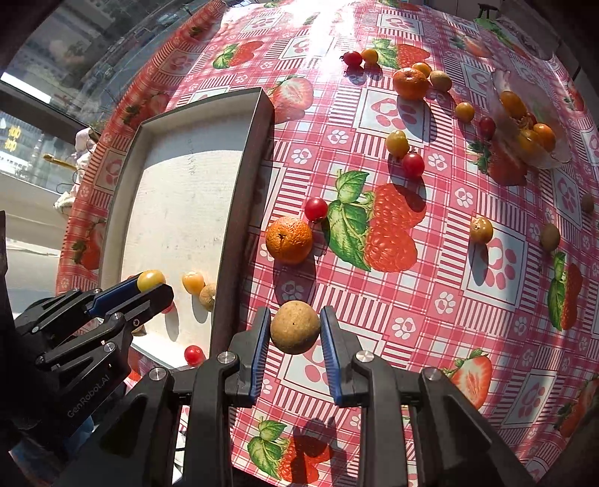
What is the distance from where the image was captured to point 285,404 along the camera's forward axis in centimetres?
17.8

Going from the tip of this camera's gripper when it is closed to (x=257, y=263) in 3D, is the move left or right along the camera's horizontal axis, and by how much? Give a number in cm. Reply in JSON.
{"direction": "left", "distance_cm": 3.3}

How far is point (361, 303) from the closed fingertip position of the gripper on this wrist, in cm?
6.9

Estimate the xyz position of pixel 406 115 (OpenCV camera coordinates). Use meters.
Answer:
(0.113, -0.141, 0.179)

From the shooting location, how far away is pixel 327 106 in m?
0.203

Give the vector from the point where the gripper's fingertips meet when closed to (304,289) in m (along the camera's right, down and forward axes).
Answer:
(0.008, -0.009, 0.058)

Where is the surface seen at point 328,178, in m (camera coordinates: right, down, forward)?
(0.031, -0.068, 0.193)

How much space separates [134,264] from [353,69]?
0.362m

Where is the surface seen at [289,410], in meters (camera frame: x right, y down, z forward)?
(-0.004, 0.141, 0.177)

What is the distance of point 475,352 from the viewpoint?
140mm

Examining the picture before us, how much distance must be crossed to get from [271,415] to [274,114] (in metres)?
0.307

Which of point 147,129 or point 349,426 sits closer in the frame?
point 349,426

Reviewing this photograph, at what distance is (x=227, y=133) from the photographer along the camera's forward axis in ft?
0.739

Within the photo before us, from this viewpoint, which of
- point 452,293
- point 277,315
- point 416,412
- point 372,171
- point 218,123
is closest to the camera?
point 416,412

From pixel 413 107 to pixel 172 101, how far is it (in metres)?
0.355

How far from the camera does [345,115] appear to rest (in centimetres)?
19.6

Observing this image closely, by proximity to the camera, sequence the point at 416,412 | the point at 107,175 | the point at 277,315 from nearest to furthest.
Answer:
the point at 416,412 < the point at 277,315 < the point at 107,175

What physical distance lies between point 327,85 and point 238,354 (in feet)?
0.878

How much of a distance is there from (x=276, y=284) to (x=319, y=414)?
0.413 ft

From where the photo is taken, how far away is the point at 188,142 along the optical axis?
0.241 metres

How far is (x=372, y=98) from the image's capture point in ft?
0.626

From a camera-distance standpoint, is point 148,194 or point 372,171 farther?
point 148,194

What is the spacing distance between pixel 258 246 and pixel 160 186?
162mm

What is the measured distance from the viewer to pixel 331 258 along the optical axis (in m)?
0.184

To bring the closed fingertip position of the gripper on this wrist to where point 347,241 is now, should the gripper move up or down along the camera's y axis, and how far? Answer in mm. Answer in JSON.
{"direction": "up", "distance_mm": 48}

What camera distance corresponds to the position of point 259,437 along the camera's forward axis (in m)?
0.180

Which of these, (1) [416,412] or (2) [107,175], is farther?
(2) [107,175]
